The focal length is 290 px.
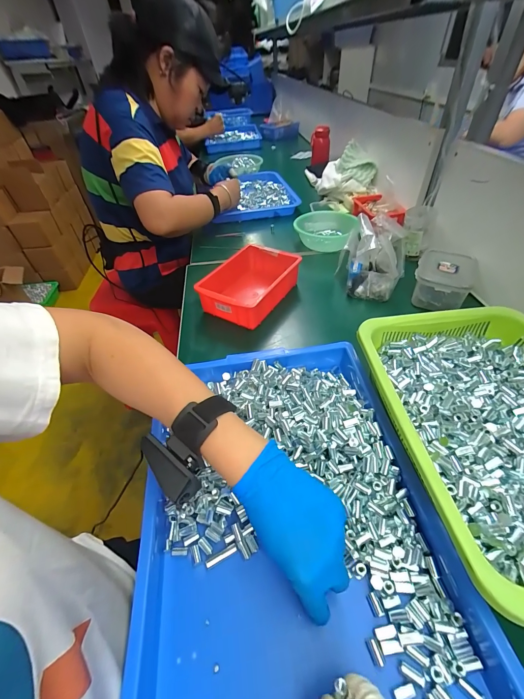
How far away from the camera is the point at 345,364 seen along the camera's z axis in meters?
0.46

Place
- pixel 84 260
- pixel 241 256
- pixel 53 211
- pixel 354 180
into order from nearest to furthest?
pixel 241 256
pixel 354 180
pixel 53 211
pixel 84 260

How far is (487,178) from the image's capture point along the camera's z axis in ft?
1.68

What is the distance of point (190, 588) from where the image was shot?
28.5 cm

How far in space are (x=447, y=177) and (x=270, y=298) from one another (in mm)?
458

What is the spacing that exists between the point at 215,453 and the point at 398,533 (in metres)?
0.20

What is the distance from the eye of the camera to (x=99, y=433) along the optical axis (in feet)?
4.31

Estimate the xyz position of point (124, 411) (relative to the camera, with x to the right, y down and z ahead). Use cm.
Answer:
(-65.1, 29.1, 138.4)

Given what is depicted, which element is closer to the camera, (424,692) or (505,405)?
(424,692)

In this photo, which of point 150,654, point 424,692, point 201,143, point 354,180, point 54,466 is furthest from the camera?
point 201,143

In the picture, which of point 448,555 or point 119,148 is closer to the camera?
point 448,555

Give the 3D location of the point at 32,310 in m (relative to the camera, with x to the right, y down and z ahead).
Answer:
(-0.199, -0.033, 0.254)

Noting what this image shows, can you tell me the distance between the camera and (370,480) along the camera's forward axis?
0.31 metres

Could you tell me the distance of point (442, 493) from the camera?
0.27 metres

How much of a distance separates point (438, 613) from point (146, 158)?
3.063 ft

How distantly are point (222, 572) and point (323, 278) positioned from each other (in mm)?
591

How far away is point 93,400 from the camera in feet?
4.54

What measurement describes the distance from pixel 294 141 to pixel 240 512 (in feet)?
6.07

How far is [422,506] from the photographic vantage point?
0.984 ft

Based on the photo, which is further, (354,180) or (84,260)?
(84,260)

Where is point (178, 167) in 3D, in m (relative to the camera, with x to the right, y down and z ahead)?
(-0.250, -0.547, 0.880)

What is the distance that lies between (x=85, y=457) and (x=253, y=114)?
2.65 m

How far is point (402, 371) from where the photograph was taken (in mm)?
372
